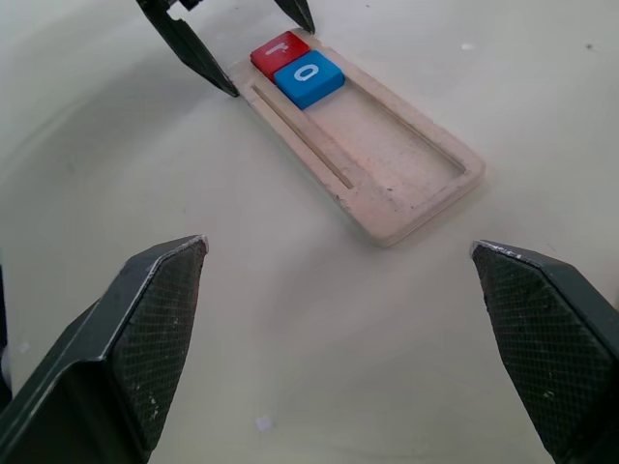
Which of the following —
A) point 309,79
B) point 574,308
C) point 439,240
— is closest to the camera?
point 574,308

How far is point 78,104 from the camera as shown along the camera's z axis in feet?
0.93

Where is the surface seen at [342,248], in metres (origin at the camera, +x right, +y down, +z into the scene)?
(0.016, 0.007, 0.159)

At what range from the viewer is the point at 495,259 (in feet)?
0.29

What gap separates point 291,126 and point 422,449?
0.16m

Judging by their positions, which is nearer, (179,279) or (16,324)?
(179,279)

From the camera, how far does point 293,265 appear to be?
0.528ft

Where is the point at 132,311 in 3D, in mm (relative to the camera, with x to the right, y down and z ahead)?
(-29, 13, 63)

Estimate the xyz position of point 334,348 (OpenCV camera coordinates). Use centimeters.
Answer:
(1.1, 4.2, 13.7)

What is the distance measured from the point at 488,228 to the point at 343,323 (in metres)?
0.07

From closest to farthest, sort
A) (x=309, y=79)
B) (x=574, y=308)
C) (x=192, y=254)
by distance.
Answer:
(x=574, y=308), (x=192, y=254), (x=309, y=79)

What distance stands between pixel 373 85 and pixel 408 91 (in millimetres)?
19

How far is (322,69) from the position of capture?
213 mm

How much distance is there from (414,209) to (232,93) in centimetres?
14.0

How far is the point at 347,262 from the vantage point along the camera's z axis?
0.15 m

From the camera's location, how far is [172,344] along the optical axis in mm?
76

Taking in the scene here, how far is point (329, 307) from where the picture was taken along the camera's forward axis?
0.15 meters

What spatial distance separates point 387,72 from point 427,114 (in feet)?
0.14

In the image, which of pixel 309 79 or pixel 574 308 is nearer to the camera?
pixel 574 308

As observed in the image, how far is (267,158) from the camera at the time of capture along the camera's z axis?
0.20m

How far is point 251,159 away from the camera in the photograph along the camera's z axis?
0.21 metres

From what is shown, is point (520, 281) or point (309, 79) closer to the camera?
point (520, 281)

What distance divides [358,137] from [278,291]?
88mm
